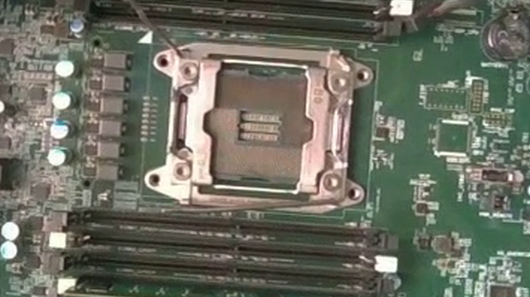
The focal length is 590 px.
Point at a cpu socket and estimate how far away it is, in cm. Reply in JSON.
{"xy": [259, 127], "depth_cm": 27.6}
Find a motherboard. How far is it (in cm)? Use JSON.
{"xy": [226, 144], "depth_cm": 27.6}
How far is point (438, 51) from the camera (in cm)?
27.9
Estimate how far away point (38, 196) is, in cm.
27.8
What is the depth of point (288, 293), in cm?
27.9
